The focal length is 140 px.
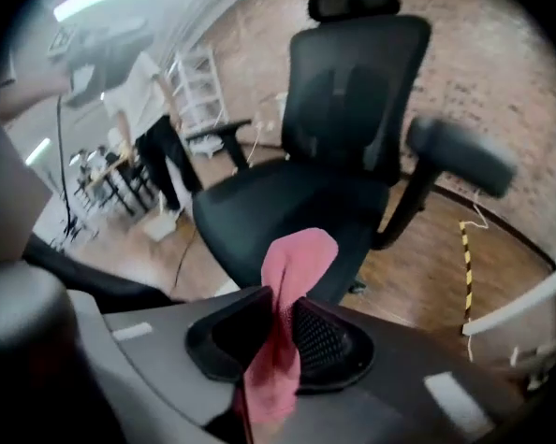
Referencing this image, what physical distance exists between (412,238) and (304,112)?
37.34 inches

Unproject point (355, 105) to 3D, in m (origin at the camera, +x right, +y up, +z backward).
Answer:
(0.212, 0.329, -0.291)

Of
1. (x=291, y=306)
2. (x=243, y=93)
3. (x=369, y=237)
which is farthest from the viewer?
(x=243, y=93)

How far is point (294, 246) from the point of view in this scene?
0.374 ft

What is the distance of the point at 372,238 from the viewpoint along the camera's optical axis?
0.23 m

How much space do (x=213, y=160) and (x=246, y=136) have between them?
703 mm

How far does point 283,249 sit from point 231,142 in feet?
1.49

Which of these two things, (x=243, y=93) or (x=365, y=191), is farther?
(x=243, y=93)

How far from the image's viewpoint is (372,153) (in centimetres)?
32.8

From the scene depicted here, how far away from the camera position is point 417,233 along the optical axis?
69.1 centimetres

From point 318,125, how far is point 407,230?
2.879 ft

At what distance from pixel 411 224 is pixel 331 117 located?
3.005 feet

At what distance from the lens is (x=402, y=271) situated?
0.57 metres

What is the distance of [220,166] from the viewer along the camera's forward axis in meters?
1.93

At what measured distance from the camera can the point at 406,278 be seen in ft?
1.78

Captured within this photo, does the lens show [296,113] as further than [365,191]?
Yes

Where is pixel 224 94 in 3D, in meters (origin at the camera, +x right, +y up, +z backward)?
(-0.957, 2.182, -1.852)

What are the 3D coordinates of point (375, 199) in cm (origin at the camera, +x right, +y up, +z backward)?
(23.5, 5.4, -29.3)

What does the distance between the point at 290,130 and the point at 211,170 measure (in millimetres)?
1821

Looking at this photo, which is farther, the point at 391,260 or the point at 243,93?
the point at 243,93

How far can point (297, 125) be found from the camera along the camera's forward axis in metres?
0.46

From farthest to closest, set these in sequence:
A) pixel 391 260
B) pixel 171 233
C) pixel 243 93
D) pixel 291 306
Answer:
pixel 243 93 > pixel 171 233 > pixel 391 260 > pixel 291 306

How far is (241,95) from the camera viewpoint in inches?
66.05
